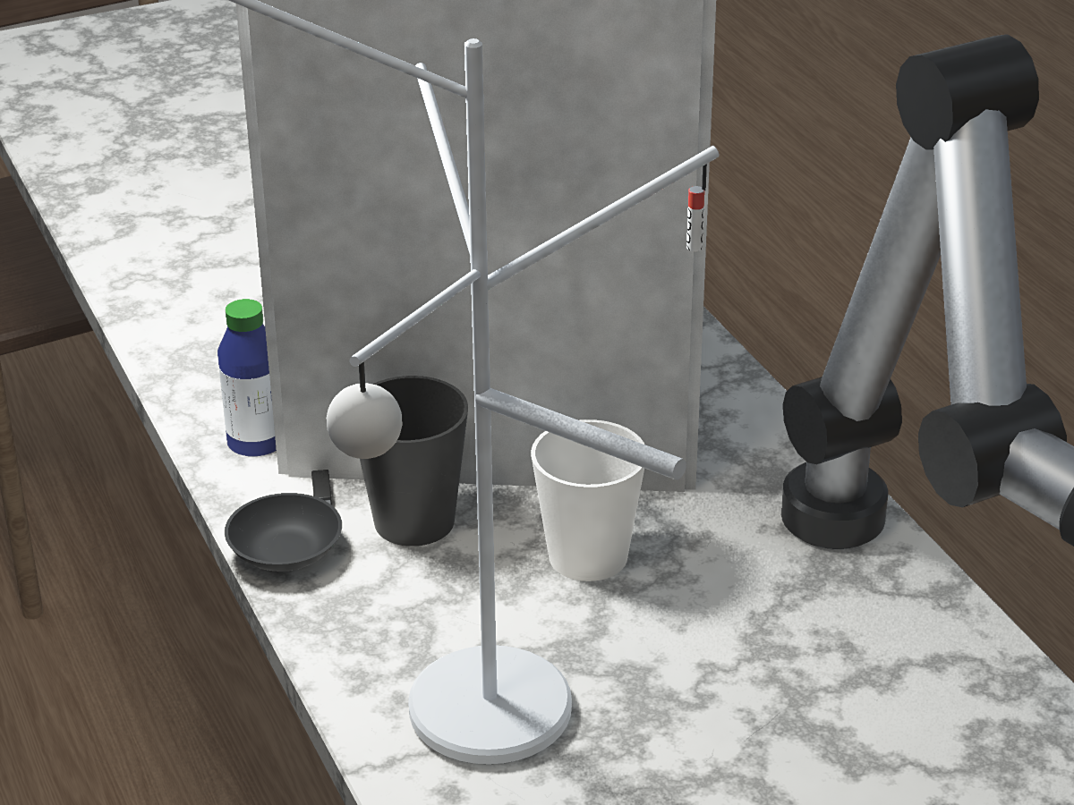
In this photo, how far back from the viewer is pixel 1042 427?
1.355 metres

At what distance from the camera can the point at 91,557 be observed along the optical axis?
3140mm

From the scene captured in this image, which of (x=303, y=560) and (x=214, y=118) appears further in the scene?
(x=214, y=118)

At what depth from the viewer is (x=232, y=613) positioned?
3.035 metres

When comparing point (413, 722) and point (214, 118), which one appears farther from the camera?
point (214, 118)

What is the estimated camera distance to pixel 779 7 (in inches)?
185.14

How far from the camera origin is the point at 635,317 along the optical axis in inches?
66.45

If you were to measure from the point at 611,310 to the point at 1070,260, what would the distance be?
7.558ft

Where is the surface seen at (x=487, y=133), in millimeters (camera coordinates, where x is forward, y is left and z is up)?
(1608, 36, 198)

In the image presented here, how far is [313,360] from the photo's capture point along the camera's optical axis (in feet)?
5.685

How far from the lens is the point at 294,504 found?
1.738 meters

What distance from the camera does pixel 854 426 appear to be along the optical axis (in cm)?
165.7

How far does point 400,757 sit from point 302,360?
36.1cm

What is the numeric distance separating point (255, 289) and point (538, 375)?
0.424 meters

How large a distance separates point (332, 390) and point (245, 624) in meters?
1.327

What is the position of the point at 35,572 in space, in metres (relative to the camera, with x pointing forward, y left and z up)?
(2.993, 0.686, -0.233)

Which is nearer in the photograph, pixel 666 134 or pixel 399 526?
pixel 666 134
